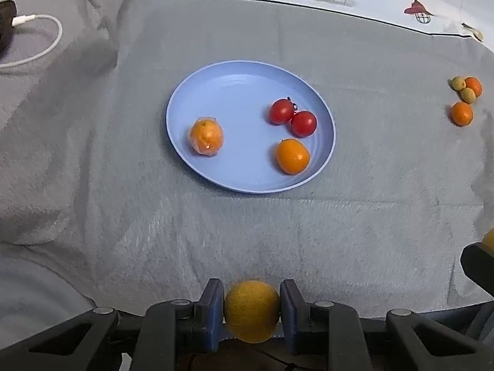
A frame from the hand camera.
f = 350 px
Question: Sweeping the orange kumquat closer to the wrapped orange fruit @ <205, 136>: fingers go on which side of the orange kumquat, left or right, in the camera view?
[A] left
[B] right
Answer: [B] right

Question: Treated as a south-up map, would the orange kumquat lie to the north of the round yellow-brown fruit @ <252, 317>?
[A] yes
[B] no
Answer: [B] no

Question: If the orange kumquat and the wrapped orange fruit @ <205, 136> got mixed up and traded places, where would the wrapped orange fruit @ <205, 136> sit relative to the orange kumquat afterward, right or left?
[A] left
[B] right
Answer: [B] right

